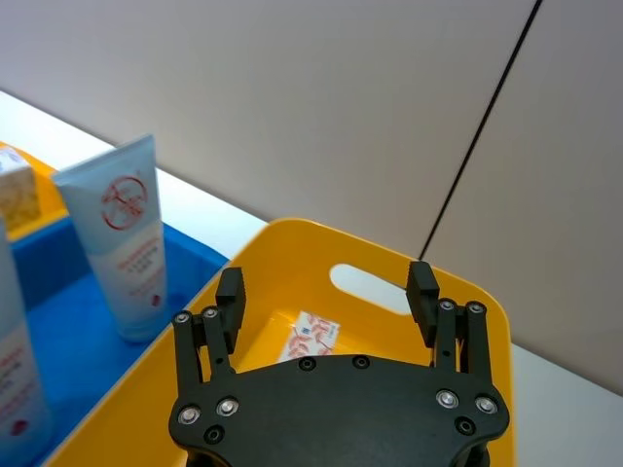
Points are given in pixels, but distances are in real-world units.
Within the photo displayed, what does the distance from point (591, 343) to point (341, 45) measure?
1.311 ft

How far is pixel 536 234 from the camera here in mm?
368

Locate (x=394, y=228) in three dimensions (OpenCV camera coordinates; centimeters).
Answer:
(9.2, -0.4, 43.4)

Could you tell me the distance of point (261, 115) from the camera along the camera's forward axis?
0.439 meters

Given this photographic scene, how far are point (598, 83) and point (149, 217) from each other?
356 millimetres

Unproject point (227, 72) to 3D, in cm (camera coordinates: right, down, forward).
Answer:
(-9.7, -18.1, 43.2)

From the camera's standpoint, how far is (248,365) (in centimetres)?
32.0

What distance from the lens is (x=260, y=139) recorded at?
1.496ft

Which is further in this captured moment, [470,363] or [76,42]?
[76,42]

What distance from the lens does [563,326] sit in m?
0.403

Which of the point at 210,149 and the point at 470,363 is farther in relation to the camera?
the point at 210,149

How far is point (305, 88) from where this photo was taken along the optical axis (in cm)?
40.0

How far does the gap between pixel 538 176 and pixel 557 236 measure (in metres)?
0.065

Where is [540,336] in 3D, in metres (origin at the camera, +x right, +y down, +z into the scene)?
(0.251, 0.116, 0.419)

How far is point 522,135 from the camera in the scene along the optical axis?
0.332m

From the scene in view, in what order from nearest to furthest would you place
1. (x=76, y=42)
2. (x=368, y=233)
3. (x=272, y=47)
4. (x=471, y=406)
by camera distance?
(x=471, y=406)
(x=272, y=47)
(x=368, y=233)
(x=76, y=42)

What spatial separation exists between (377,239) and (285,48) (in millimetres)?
231

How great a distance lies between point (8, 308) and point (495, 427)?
0.768 feet

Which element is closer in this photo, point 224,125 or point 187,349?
point 187,349

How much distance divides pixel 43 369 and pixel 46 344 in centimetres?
2.3

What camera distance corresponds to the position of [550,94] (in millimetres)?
309

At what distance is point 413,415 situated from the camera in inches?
3.91

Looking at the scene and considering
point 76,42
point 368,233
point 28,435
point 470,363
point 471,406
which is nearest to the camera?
point 471,406
